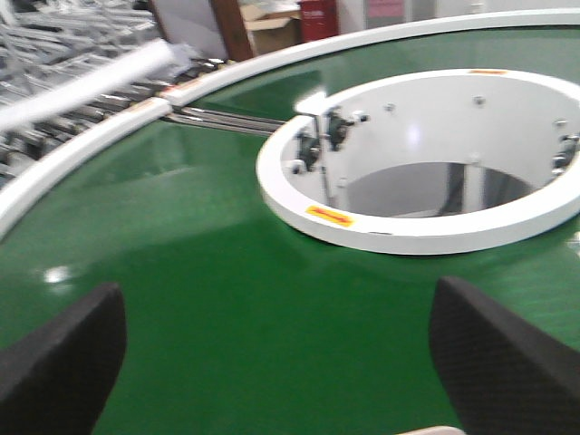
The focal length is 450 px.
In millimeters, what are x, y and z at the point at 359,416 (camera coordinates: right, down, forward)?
(76, 205, 426)

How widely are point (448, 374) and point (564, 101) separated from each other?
0.894m

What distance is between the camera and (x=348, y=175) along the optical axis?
1116 millimetres

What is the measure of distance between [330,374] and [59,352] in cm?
42.8

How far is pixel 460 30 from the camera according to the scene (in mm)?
1439

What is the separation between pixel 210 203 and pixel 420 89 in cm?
57.9

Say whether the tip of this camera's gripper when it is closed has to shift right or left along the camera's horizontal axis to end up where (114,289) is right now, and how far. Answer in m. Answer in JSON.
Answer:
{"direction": "left", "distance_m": 0.039}

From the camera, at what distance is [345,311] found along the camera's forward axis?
0.537 metres

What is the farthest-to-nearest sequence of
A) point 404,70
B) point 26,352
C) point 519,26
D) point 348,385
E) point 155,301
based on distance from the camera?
point 519,26 > point 404,70 > point 155,301 > point 348,385 > point 26,352

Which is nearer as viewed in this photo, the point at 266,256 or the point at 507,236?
the point at 507,236

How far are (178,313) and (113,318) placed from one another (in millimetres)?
508

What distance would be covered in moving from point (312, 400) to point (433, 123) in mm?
807

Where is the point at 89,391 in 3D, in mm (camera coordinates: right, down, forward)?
(-39, 39, 93)

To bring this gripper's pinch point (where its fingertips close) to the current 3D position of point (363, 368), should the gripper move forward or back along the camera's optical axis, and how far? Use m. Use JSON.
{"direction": "forward", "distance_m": 0.348}

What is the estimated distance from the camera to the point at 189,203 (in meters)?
0.828

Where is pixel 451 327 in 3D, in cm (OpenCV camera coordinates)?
(4.0, 3.0, 10.5)

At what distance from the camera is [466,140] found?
41.78 inches

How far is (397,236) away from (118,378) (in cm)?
51.0

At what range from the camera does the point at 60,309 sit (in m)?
0.638

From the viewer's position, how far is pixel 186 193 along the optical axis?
33.96 inches

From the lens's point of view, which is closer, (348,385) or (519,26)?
(348,385)

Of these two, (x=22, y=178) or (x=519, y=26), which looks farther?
(x=519, y=26)

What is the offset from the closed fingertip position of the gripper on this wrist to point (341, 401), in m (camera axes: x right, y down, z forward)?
(0.061, 0.168, 0.321)

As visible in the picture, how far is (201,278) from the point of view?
640 millimetres

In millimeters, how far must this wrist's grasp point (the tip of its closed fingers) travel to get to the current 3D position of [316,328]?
423

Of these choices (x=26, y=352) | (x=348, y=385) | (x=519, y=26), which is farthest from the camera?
(x=519, y=26)

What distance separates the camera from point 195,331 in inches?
21.93
